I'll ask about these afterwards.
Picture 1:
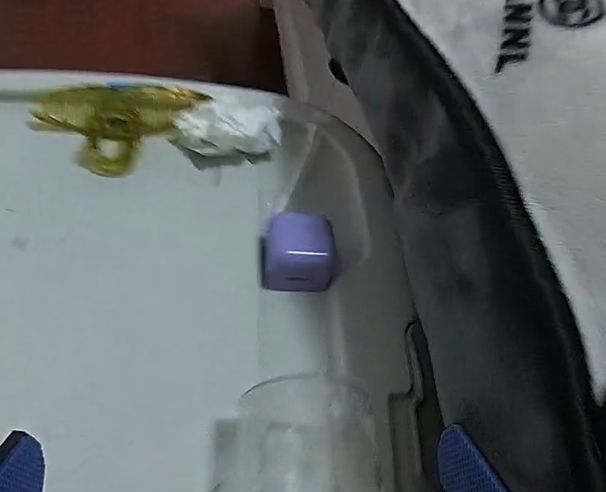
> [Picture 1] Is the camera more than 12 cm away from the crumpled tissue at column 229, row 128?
yes
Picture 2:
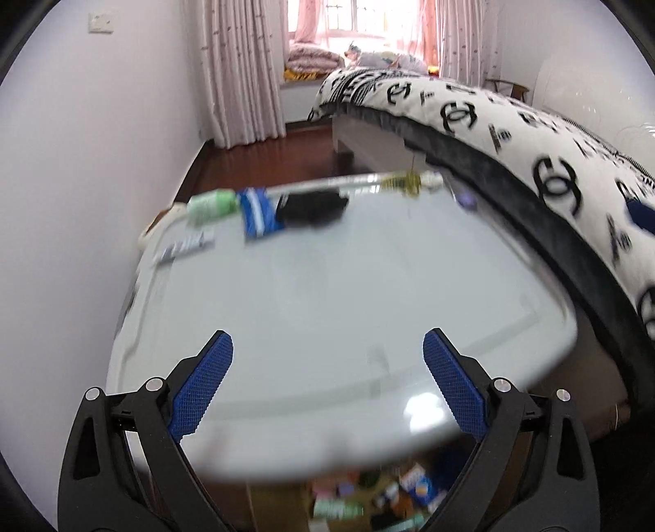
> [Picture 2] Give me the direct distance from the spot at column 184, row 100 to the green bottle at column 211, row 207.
153.0 cm
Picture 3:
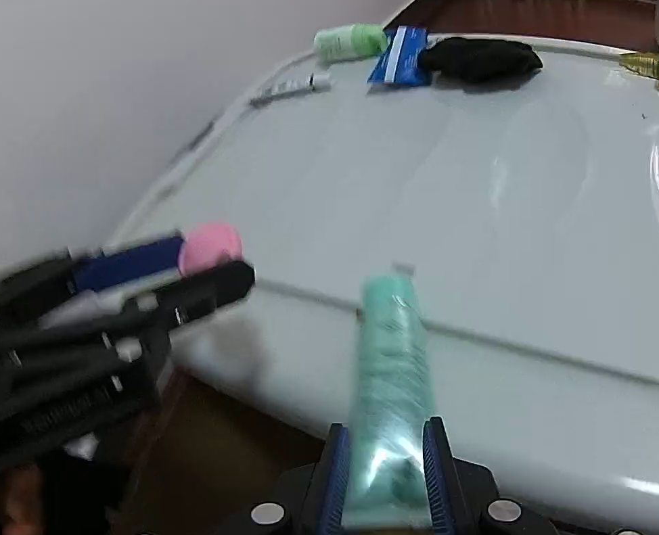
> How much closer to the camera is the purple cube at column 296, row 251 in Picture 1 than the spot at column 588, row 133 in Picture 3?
5.2 cm
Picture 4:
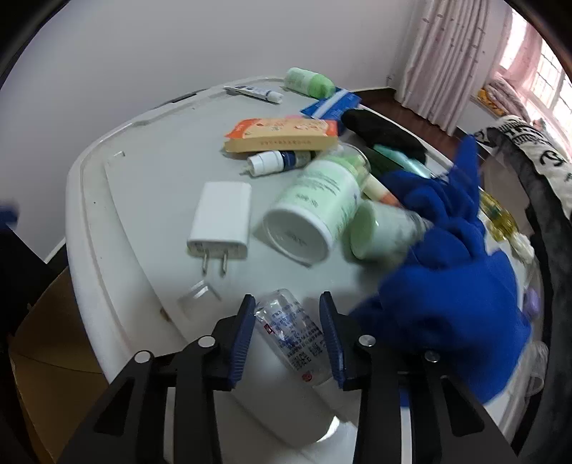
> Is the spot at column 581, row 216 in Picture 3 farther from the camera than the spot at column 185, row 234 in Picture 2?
no
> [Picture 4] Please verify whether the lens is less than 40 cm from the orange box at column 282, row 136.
yes
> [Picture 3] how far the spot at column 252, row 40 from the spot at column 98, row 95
40.6 cm
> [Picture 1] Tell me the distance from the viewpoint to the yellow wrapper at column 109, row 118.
25.0 cm
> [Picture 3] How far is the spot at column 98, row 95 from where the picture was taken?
58.3 cm
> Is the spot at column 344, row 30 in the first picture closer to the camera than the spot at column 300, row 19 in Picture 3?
yes
